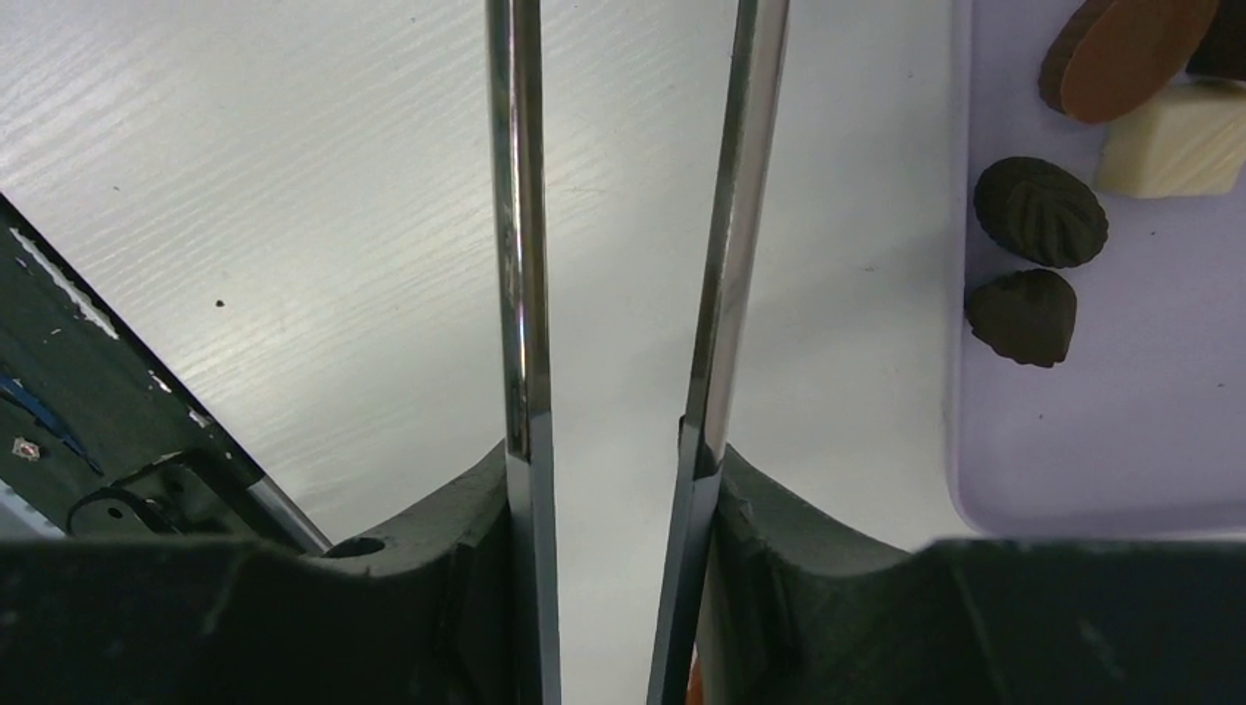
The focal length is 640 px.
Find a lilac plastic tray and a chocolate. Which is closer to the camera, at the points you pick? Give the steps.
Lilac plastic tray: at (1105, 436), depth ≈ 21.5 cm
Chocolate: at (1018, 309), depth ≈ 17.5 cm
Compare the depths: 17.5 < 21.5
Closer to the camera: chocolate
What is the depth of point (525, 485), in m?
0.096
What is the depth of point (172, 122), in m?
0.196
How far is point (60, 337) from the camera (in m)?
0.241
